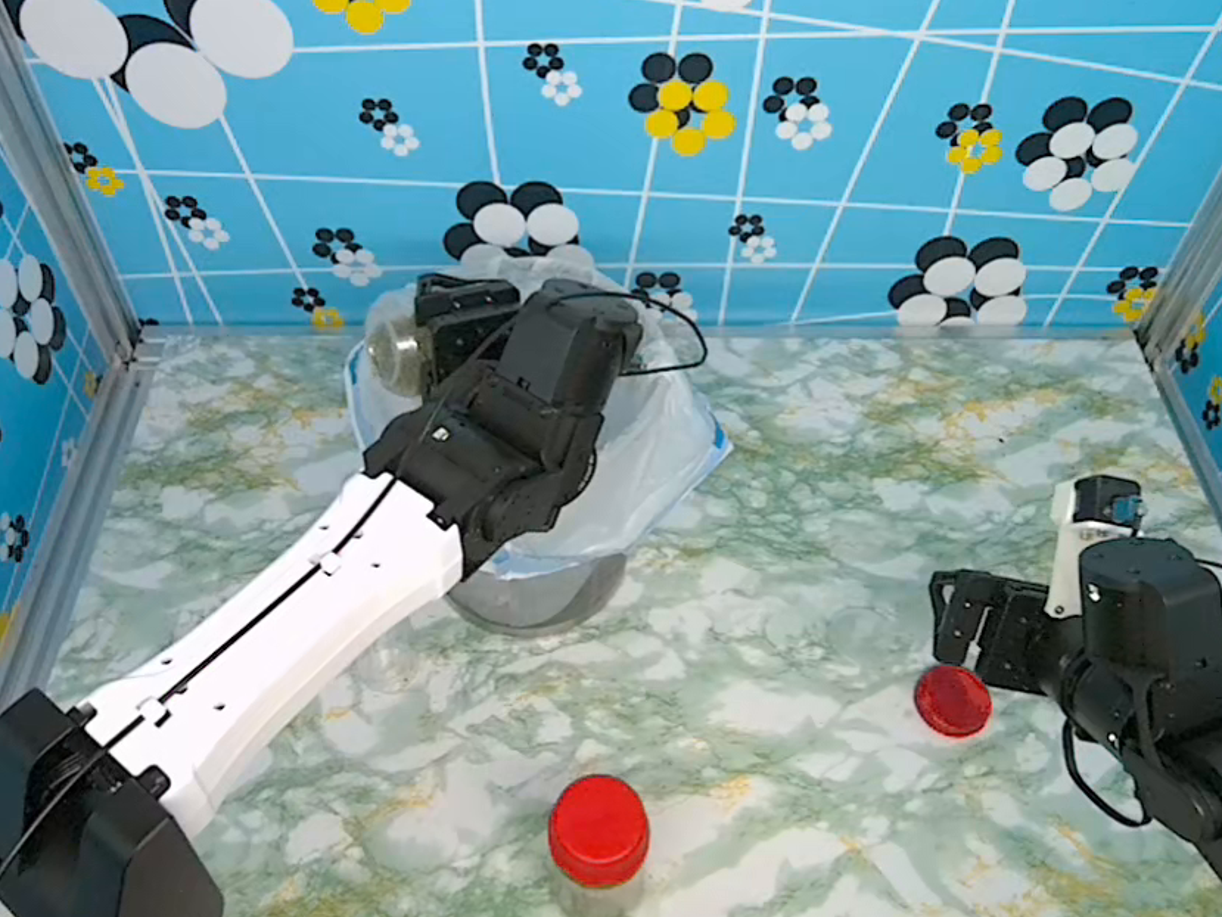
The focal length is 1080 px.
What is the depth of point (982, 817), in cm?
88.3
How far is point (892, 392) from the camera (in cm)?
117.6
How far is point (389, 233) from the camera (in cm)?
116.7
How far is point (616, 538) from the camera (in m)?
0.859
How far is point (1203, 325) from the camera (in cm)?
118.9
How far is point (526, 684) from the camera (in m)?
0.961
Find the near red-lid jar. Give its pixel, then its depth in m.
(599, 829), 0.753 m
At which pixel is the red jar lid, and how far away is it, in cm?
(957, 703), 92.9 cm
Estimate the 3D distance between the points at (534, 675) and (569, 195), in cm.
49.6
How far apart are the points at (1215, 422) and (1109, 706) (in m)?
0.707
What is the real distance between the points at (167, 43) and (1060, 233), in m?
0.921
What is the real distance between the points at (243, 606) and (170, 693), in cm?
5.0
